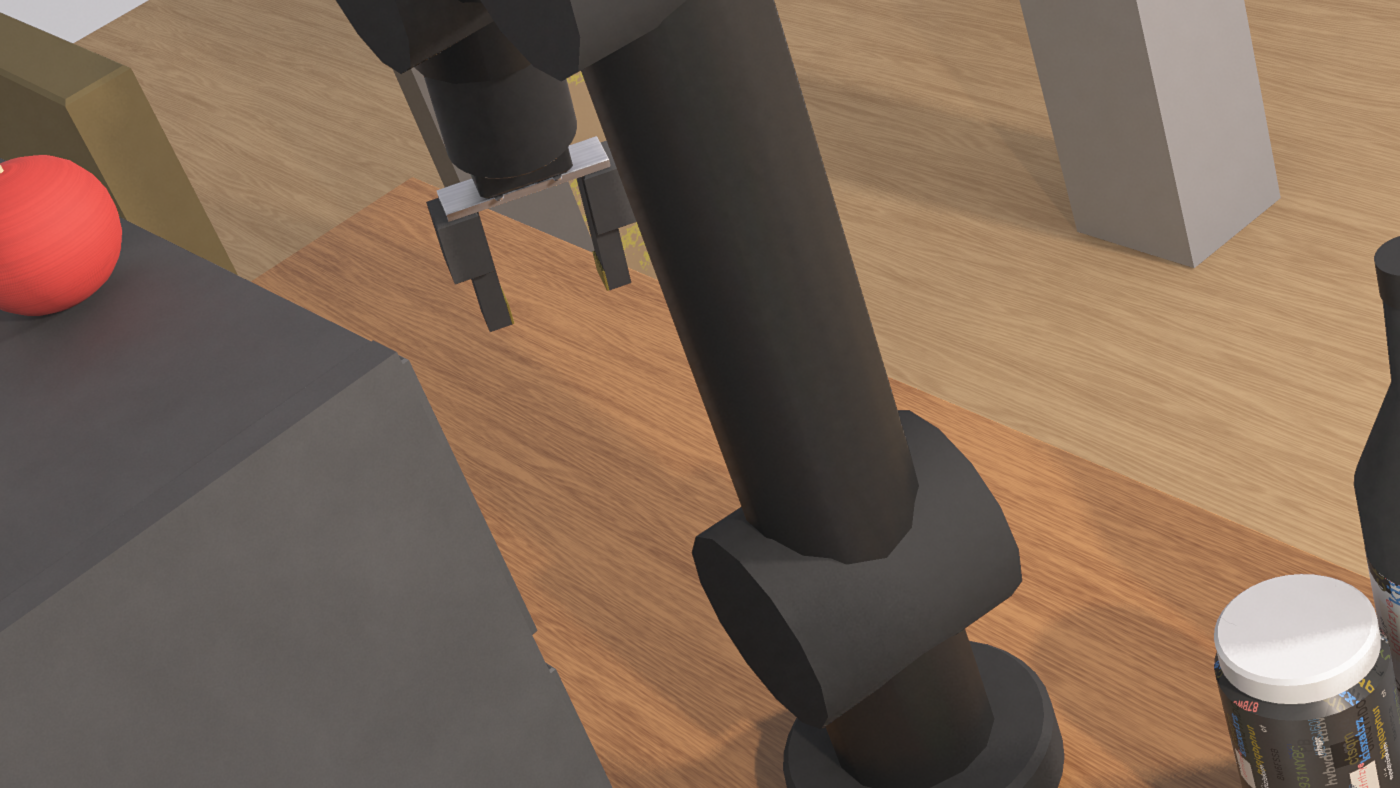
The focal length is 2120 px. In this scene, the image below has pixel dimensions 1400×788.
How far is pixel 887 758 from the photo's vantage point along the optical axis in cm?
105.9

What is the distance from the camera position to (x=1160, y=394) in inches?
105.29

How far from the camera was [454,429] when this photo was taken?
1.545 meters

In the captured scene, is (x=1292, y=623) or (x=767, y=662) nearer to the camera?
(x=1292, y=623)

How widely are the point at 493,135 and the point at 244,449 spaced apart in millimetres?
459

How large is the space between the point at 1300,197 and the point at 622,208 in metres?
1.943

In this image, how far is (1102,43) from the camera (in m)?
2.742

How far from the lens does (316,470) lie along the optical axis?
69.5 cm

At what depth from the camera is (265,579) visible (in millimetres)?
694

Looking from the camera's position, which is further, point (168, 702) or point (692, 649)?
point (692, 649)

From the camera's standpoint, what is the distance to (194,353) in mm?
746

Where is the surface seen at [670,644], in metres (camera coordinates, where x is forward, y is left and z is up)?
(1.275, 0.018, -0.150)

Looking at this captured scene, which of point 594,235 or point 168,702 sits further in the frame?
point 594,235

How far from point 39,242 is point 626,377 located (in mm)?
782

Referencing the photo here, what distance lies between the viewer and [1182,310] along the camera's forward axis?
9.195ft

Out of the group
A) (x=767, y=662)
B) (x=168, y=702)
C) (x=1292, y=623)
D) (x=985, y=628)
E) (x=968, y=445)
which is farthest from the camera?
(x=968, y=445)

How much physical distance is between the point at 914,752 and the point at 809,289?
27.6 cm

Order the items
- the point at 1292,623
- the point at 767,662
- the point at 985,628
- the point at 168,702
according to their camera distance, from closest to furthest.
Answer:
the point at 168,702 → the point at 1292,623 → the point at 767,662 → the point at 985,628

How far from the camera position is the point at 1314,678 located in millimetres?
898

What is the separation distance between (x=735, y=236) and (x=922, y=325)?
210.8 cm

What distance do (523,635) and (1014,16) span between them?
3.013 metres

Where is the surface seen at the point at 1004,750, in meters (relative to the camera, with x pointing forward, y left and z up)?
(1.073, -0.154, -0.180)

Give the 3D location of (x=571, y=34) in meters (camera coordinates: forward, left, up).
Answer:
(0.793, 0.048, 0.134)
